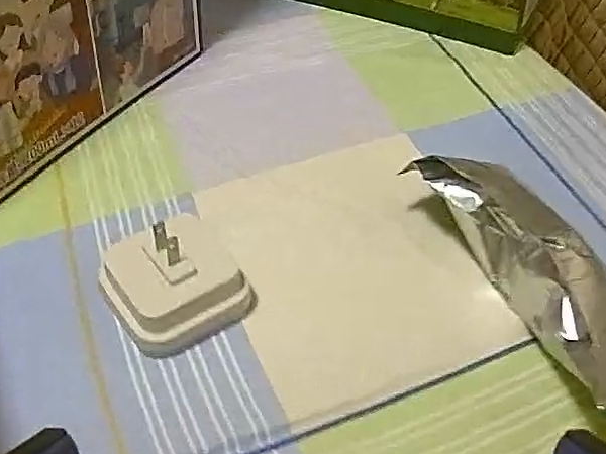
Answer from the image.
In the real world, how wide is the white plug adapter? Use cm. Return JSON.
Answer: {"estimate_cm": 6.5}
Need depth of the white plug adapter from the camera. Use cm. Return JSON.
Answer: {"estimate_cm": 35.7}
